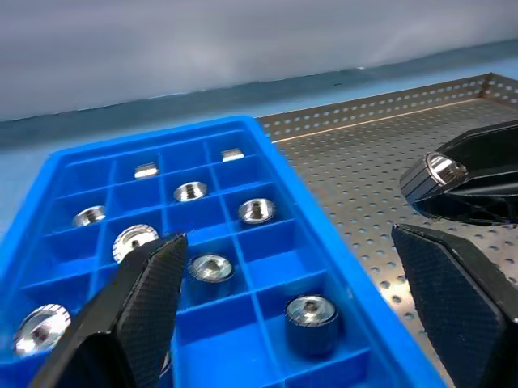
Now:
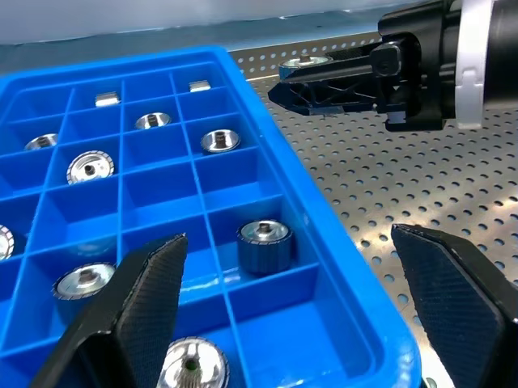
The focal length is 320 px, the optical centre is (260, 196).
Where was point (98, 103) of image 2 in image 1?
[138, 175]
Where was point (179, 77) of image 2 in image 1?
[211, 145]
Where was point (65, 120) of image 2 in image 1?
[110, 194]
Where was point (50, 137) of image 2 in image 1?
[96, 209]
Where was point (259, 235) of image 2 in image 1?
[306, 314]
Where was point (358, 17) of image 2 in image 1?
[373, 73]
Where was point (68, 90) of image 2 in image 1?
[109, 163]
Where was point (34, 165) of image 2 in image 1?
[82, 239]
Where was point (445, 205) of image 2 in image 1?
hidden
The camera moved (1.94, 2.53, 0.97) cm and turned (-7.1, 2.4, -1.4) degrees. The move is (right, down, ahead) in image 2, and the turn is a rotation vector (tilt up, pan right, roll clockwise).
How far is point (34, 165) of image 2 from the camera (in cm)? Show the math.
Same point in image 1: (82, 239)
Lens distortion: too large to triangulate
Estimated depth ≈ 24.7 cm
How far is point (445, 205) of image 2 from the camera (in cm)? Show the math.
Same point in image 1: hidden, so can't triangulate
Estimated depth ≈ 27.0 cm
